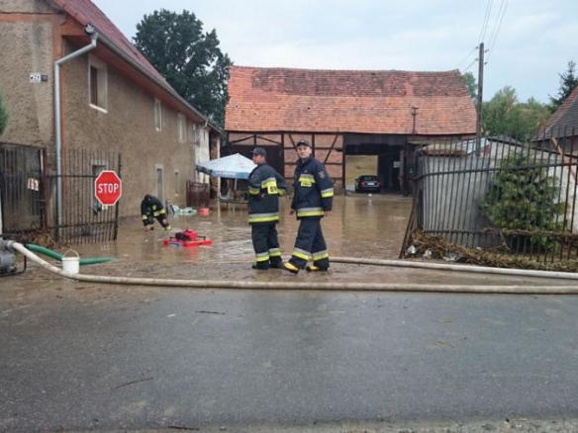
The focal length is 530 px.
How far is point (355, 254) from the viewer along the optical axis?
9593 mm

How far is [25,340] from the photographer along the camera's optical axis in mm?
4417

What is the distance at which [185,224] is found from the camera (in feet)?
51.3

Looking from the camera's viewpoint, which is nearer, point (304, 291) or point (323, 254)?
point (304, 291)

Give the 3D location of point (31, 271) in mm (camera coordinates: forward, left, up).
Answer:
(7401, 3478, -742)

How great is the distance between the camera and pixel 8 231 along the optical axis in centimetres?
898

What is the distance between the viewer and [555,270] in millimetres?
7284

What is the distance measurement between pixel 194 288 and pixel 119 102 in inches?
382

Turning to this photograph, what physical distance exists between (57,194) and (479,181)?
809 cm

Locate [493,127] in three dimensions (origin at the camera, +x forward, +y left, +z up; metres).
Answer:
(42.56, -16.58, 7.26)

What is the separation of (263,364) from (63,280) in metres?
3.98

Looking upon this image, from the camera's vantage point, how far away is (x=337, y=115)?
104 ft

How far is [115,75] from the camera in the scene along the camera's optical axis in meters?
14.2

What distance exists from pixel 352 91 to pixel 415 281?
28.2 m

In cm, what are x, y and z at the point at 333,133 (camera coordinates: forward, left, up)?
(3094, -257, 480)

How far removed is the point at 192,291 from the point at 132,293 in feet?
2.17

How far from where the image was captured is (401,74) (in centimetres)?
3462

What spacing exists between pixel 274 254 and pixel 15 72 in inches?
288

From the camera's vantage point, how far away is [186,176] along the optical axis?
77.9 ft

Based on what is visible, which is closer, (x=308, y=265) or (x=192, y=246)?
(x=308, y=265)

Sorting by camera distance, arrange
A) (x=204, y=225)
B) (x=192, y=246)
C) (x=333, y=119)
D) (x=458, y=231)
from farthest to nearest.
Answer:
(x=333, y=119) > (x=204, y=225) > (x=192, y=246) > (x=458, y=231)

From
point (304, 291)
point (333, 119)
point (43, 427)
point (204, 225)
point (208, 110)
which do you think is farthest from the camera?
point (208, 110)

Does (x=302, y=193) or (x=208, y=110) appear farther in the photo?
(x=208, y=110)
